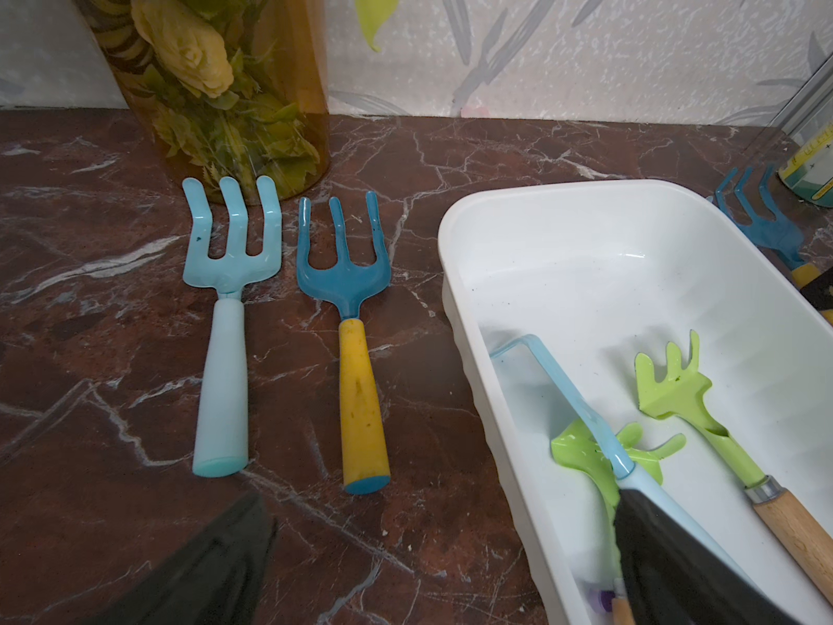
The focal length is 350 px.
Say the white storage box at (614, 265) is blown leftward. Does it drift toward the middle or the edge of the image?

The middle.

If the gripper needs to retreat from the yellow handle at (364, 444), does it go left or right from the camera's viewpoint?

Right.

